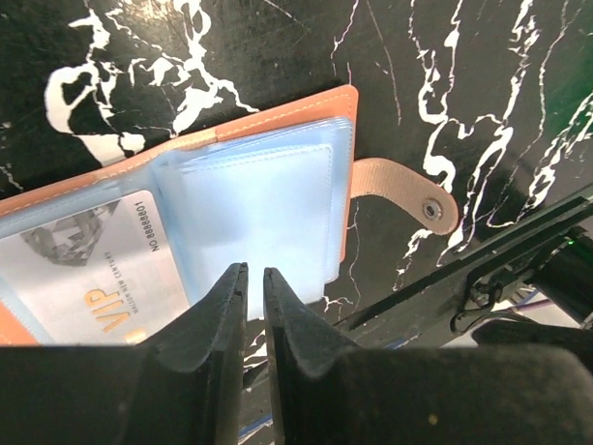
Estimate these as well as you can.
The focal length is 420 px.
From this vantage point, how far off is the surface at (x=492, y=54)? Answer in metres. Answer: roughly 0.20 m
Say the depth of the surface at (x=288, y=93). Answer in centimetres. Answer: roughly 15 cm
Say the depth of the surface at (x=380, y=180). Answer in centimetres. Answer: roughly 20 cm
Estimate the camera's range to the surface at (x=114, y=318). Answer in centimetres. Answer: roughly 17 cm
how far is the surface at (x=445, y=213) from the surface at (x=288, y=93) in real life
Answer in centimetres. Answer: roughly 8 cm
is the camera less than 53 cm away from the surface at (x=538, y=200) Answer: yes
